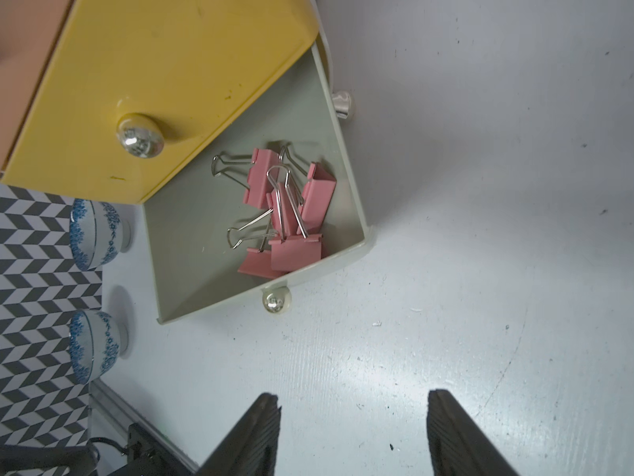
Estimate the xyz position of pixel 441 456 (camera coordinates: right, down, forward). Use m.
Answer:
(0.036, 0.059, 0.074)

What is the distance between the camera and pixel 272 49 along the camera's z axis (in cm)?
14.0

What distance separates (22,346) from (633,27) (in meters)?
0.87

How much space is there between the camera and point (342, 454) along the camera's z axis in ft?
0.77

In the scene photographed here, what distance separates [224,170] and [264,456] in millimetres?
249

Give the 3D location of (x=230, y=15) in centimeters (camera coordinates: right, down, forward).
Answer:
(-3.8, -9.1, 12.2)

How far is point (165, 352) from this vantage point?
0.40m

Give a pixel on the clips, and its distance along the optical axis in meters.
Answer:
(289,199), 0.229 meters

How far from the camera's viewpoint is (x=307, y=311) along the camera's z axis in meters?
0.26

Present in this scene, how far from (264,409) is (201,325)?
0.31 meters

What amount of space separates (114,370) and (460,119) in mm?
650

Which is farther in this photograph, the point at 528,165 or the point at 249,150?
the point at 249,150

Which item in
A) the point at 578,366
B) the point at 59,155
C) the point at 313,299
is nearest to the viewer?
the point at 578,366

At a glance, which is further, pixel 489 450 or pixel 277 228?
pixel 277 228

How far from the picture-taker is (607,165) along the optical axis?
146 millimetres

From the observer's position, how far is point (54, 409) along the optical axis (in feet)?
1.81

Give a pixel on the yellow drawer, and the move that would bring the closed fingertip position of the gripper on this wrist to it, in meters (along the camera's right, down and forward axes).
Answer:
(167, 82), offset (-0.086, -0.129, 0.051)

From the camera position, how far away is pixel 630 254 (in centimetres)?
13.9

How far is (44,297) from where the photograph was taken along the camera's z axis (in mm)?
541
